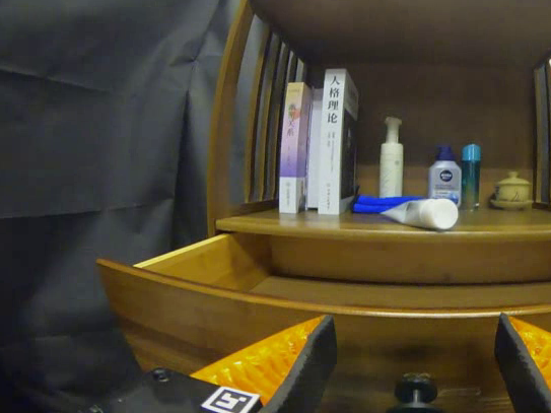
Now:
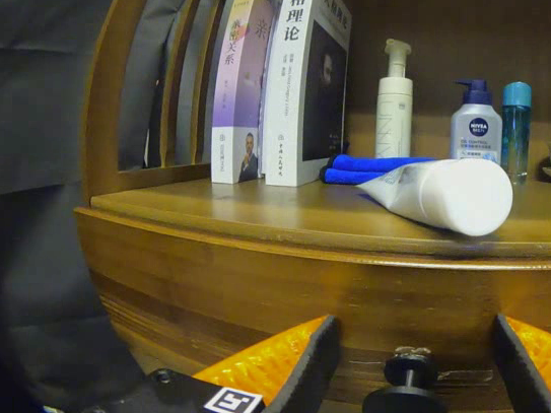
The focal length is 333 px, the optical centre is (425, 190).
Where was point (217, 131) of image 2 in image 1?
[285, 179]
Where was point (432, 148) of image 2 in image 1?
[416, 189]
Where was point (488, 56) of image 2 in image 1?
[455, 116]
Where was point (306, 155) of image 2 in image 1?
[342, 195]
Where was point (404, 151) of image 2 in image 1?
[398, 192]
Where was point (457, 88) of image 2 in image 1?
[431, 149]
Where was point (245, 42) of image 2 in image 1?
[300, 120]
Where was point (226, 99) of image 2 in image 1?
[291, 160]
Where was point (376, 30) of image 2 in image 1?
[377, 102]
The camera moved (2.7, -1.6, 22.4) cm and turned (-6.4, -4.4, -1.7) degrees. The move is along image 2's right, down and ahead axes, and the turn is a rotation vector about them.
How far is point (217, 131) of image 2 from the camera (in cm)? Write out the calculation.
In image 1: (285, 179)
Lens distortion: too large to triangulate
Estimated depth ≈ 28.6 cm
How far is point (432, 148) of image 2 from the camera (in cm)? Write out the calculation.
In image 1: (416, 189)
Lens distortion: too large to triangulate
Estimated depth ≈ 49.2 cm
